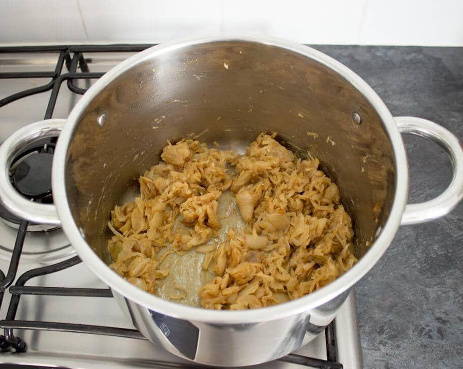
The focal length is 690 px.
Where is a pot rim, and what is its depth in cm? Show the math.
Position in the image: (232, 314)
Edges: (57, 203), (407, 192)
Size in pixels = √((407 − 57)² + (203 − 192)²) = 350 px
Actual size ≈ 27.0 cm
Depth = focal length × actual size ÷ size in pixels = 690 × 27.0 ÷ 350 = 53.2 cm
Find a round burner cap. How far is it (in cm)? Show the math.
Position in the image: (34, 175)
Edges: (27, 197), (42, 152)
Size in pixels = √((42 − 27)² + (197 − 152)²) = 47 px
Actual size ≈ 4.6 cm
Depth = focal length × actual size ÷ size in pixels = 690 × 4.6 ÷ 47 = 67.5 cm
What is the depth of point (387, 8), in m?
0.773
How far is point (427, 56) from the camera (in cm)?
81.1
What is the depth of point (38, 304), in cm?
62.9
